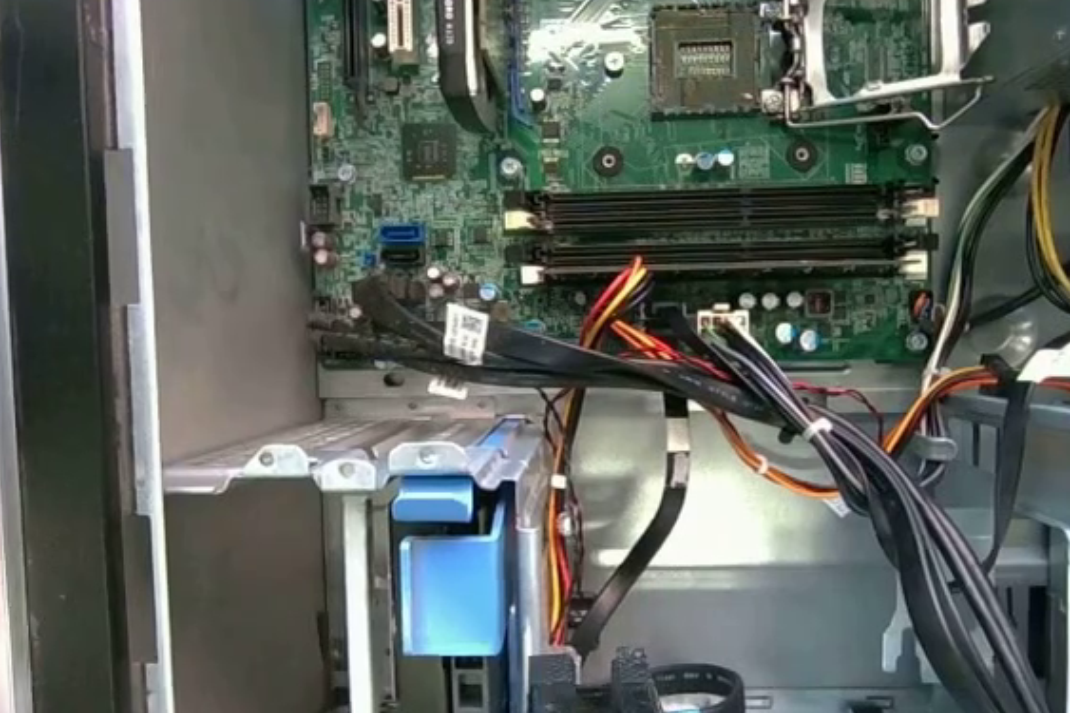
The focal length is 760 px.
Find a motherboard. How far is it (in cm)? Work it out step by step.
Location: (548, 101)
Edge pixels: (310, 135), (932, 135)
Apparent size = 932 - 310 = 622 px
Actual size ≈ 24.1 cm
Depth = focal length × actual size / apparent size = 760 × 24.1 / 622 = 29.4 cm
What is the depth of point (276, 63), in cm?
27.7
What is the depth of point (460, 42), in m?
0.229
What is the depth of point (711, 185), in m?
0.293
